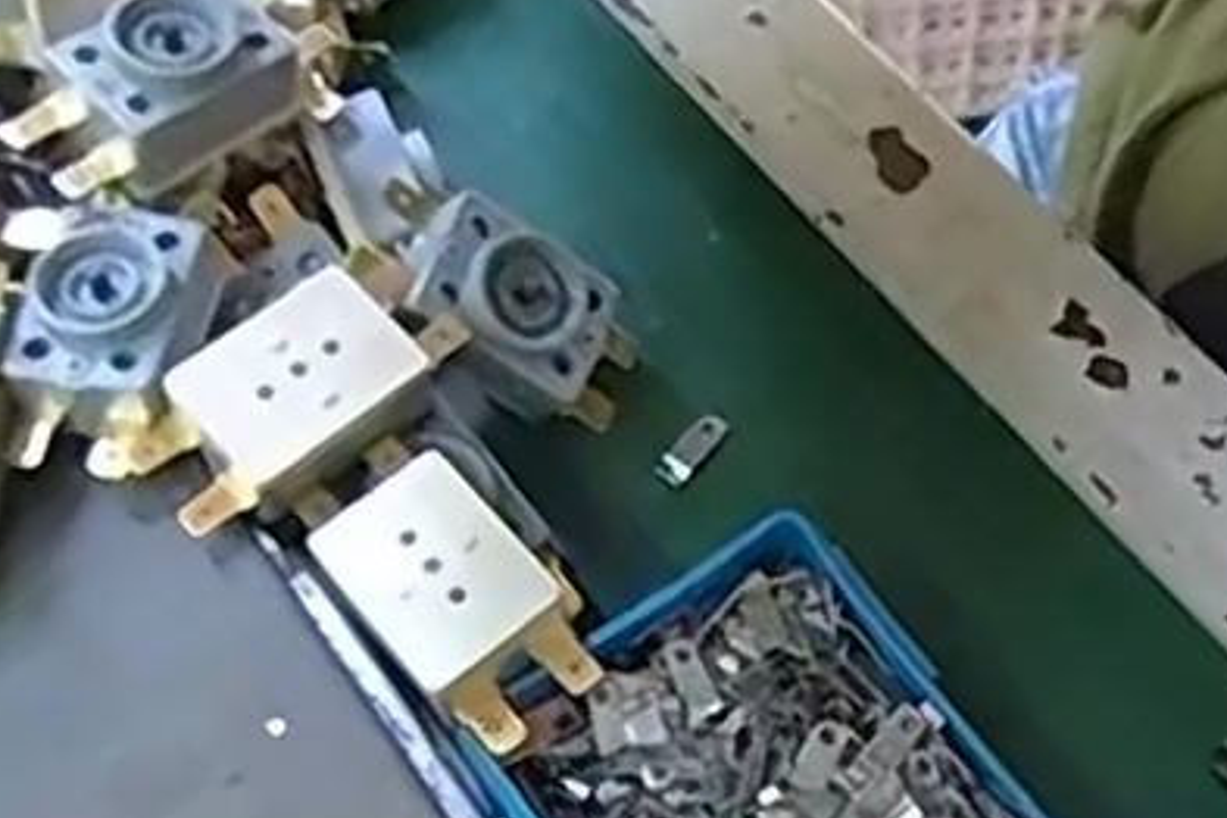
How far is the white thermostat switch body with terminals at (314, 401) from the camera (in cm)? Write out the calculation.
Edge pixels: (183, 521), (428, 352)
Physical span ~ 5.1 cm
Span in pixels = sqrt((428 - 183)**2 + (521 - 352)**2) = 298 px
Focal length ~ 1760 px
Distance from the camera = focal length * physical span / span in pixels = 1760 * 5.1 / 298 = 30.1 cm
